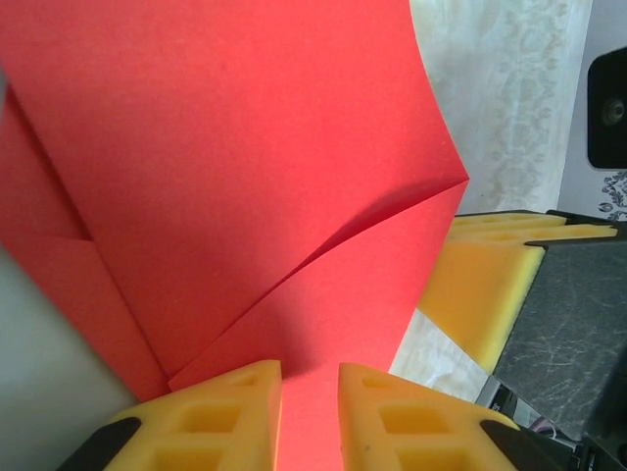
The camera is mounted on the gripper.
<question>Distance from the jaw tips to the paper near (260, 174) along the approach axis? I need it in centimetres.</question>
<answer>1.1 centimetres.</answer>
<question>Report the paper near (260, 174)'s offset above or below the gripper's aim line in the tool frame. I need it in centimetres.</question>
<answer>4.8 centimetres up.</answer>
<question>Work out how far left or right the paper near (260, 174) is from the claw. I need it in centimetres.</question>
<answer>1.1 centimetres to the left.</answer>
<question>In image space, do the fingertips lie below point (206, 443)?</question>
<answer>No.</answer>
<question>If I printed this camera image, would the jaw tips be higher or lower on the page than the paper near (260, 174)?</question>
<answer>Lower.</answer>
